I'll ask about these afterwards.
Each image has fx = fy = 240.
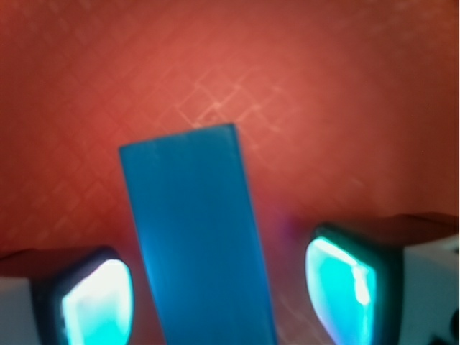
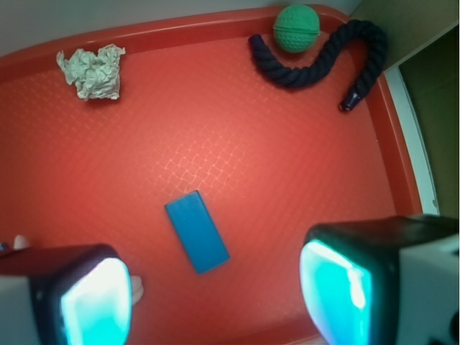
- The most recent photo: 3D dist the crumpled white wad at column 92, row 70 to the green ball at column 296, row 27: 18.1 centimetres.
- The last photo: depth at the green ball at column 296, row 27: 19.9 centimetres.
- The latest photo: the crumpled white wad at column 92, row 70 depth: 19.8 centimetres.
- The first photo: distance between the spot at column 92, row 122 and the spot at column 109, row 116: 0.7 centimetres.
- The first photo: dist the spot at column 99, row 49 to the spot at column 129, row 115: 2.9 centimetres.
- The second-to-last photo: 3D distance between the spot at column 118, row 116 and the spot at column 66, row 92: 2.4 centimetres.
